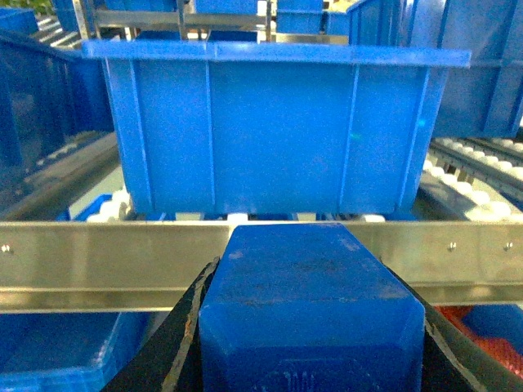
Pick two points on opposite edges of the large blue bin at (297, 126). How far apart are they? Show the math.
True size ≈ 31.5 cm
Edges: (115, 126), (431, 126)
Size in the image = 431 - 115 = 316 px
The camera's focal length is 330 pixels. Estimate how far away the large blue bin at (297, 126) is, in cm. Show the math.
Depth = focal length · true size / size in the image = 330 · 31.5 / 316 = 32.9 cm
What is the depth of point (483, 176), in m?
0.62
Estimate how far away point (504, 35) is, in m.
0.70
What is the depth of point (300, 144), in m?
0.33
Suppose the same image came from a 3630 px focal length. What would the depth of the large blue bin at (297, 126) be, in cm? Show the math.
Depth = focal length · true size / size in the image = 3630 · 31.5 / 316 = 361.9 cm
